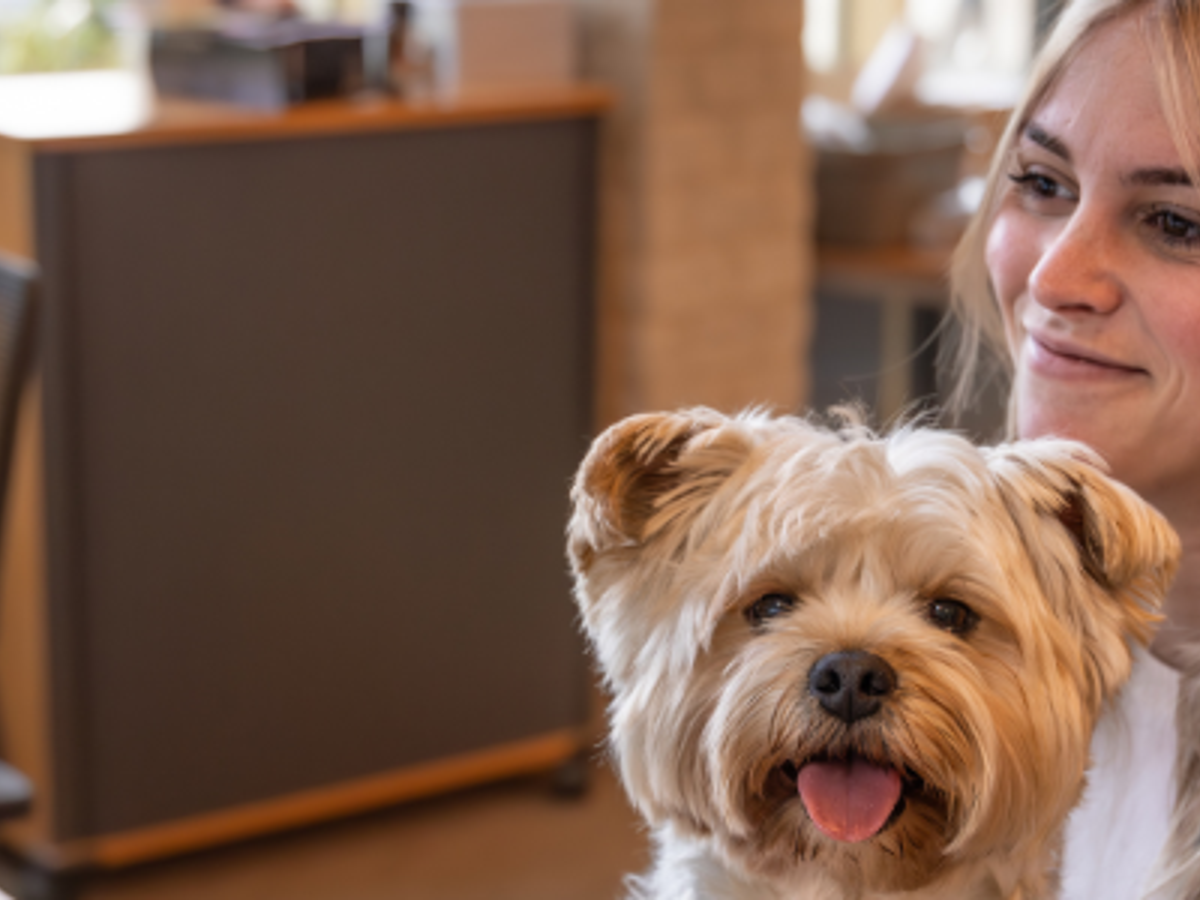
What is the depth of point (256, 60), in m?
3.01
